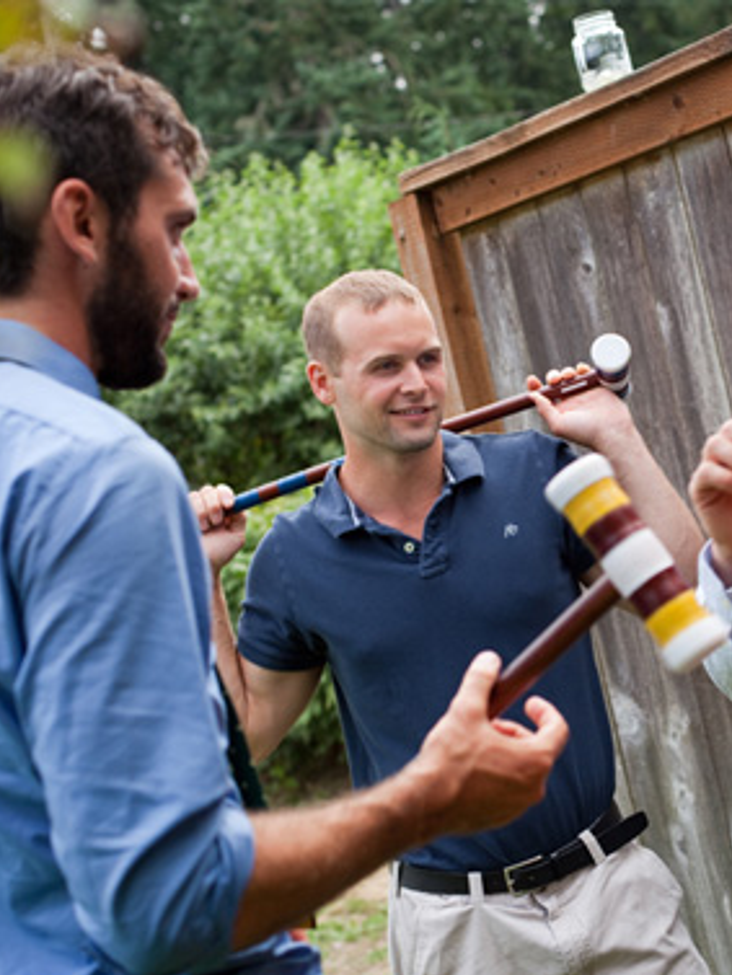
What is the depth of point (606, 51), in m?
4.152
